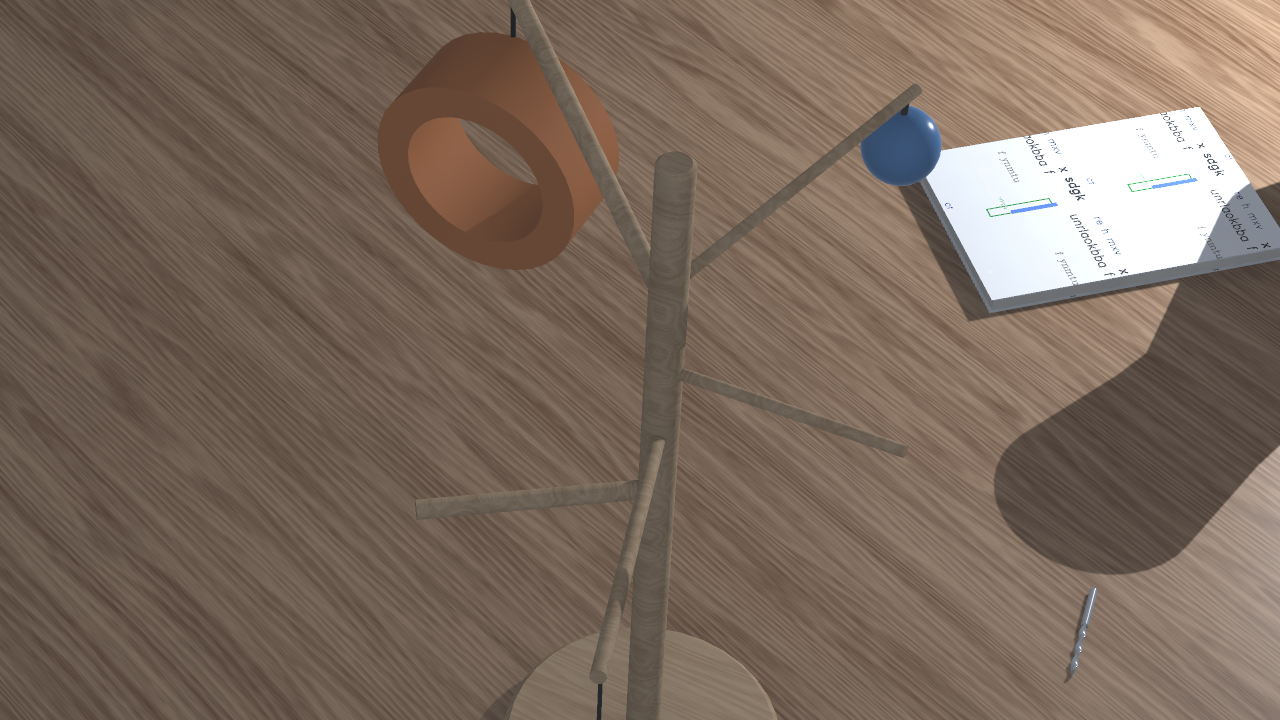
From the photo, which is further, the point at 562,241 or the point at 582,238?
the point at 582,238

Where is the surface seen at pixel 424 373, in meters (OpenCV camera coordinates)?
(-0.136, 0.009, 1.644)

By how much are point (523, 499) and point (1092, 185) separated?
2.110 feet

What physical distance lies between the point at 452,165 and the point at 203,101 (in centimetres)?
54.0

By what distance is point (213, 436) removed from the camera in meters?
1.60

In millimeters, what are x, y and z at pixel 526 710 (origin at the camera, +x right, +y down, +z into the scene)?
(-63, 195, 1448)

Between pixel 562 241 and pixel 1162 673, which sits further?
pixel 1162 673

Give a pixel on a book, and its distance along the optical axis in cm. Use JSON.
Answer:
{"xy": [1099, 209], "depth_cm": 175.5}

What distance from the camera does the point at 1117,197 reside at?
1.76 meters

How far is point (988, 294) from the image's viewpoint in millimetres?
1695

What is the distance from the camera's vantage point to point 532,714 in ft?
4.75

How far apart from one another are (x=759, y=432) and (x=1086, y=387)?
8.46 inches

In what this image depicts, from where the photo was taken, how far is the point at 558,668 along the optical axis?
146.9 cm

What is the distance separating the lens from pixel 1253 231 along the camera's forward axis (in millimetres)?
1746

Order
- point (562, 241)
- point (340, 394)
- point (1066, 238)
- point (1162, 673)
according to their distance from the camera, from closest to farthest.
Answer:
point (562, 241)
point (1162, 673)
point (340, 394)
point (1066, 238)

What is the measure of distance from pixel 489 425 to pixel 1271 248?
0.54m

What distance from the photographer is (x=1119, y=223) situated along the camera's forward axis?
1746 millimetres

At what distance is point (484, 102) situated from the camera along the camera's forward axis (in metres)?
1.25
